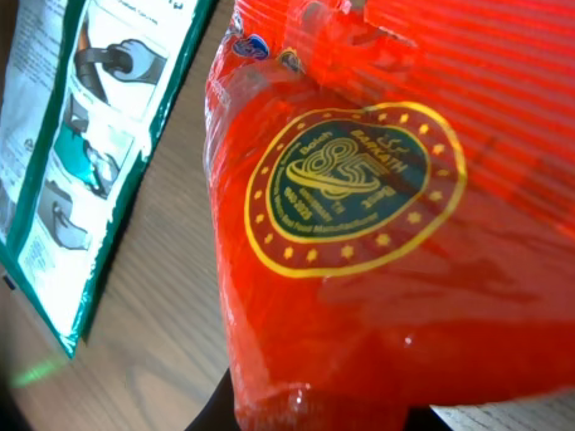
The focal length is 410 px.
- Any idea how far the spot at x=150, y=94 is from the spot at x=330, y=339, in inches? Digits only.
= 6.1
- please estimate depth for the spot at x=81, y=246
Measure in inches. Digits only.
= 9.0
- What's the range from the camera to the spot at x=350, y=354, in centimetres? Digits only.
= 6.6
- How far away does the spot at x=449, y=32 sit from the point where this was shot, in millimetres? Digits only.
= 119
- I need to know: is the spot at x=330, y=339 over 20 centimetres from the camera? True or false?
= False
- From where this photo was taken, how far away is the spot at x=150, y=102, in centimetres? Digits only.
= 18.8
